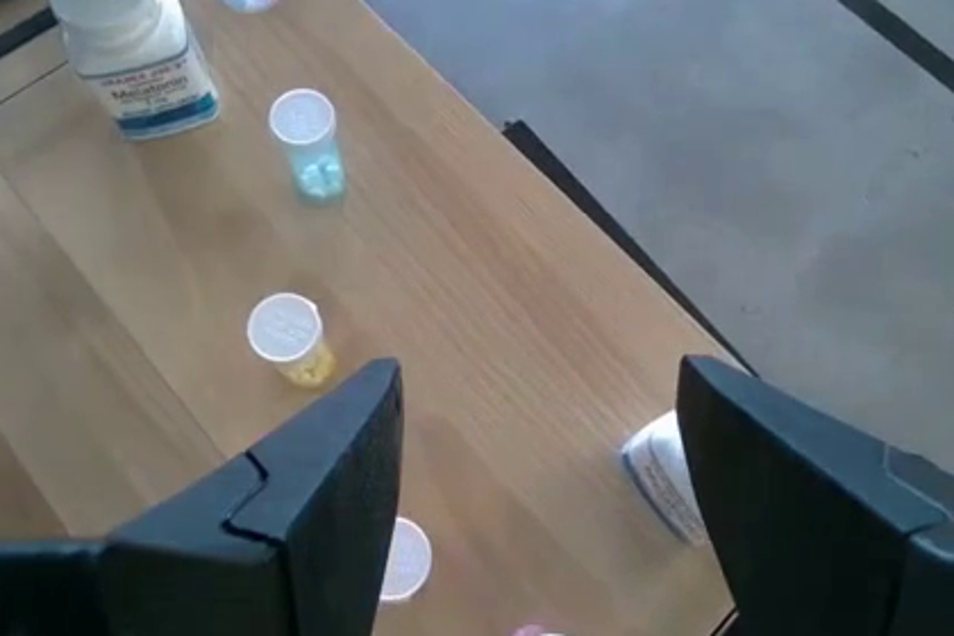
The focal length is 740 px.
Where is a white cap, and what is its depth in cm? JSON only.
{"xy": [409, 555], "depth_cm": 24.3}
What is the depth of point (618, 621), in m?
0.295
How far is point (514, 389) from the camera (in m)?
0.328
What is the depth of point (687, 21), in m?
1.651
